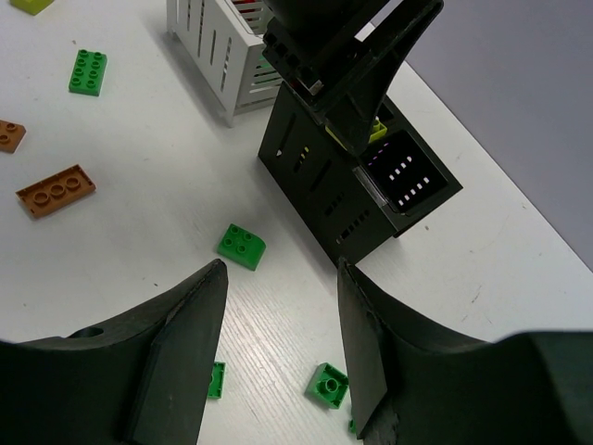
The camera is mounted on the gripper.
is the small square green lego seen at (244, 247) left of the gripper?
yes
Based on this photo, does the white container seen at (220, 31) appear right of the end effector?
no
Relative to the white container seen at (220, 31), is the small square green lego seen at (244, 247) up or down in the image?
down
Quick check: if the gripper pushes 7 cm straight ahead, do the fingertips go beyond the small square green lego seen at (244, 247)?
no
